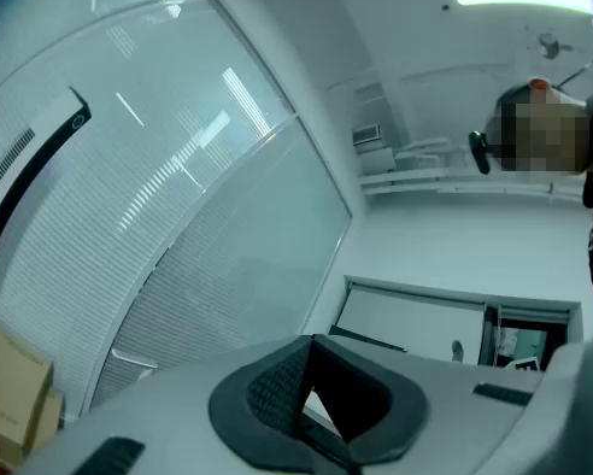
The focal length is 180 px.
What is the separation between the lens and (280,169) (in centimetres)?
118.3

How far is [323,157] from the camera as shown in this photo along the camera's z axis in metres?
1.47

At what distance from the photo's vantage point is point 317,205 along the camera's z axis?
4.809 ft

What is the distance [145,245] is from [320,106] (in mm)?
1620

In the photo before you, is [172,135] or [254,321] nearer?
[172,135]

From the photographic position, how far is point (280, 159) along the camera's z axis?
1175 millimetres

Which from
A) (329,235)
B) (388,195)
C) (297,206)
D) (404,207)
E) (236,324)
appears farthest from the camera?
(388,195)

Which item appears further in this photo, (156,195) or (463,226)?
(463,226)

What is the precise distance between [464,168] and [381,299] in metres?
1.46

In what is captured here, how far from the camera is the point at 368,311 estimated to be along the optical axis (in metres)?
1.53

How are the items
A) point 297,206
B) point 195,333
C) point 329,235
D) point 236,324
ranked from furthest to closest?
point 329,235, point 297,206, point 236,324, point 195,333

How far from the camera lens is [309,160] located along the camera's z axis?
1375 mm

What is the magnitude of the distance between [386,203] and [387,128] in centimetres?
94.8

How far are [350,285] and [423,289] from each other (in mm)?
734

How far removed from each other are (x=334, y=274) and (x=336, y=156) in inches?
43.80

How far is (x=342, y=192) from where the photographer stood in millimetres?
1703

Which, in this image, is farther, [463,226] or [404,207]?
[404,207]

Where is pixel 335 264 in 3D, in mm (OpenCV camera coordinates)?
(365, 252, 1653)

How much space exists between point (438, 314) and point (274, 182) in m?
1.63

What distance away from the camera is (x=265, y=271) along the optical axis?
44.64 inches

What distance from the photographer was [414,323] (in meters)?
1.23

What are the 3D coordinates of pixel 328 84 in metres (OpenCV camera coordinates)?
(0.273, -1.463, 1.457)

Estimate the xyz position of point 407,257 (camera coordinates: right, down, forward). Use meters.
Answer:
(1.032, 0.173, 1.497)
